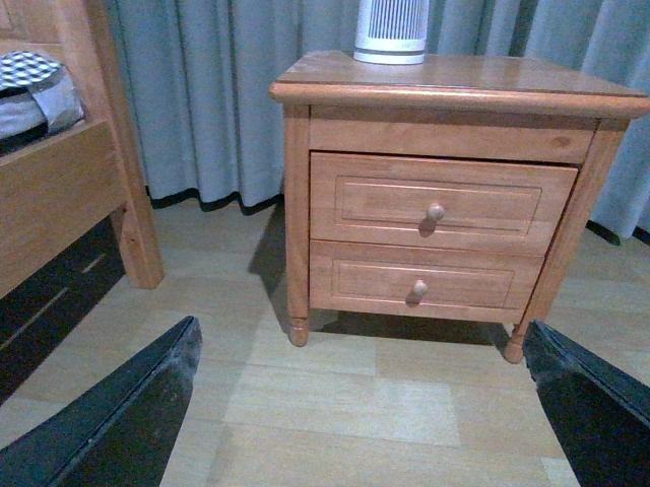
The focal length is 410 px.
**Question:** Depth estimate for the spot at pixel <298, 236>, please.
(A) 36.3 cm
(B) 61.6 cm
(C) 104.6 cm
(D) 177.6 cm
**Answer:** B

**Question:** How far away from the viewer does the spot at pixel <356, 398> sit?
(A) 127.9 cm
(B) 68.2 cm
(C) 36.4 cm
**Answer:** B

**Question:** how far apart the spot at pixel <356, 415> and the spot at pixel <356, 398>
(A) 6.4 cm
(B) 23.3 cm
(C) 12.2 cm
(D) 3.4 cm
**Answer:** D

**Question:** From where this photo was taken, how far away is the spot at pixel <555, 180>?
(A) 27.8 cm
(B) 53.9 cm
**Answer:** B

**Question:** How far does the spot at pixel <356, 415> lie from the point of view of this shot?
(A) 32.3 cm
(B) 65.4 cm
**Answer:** B

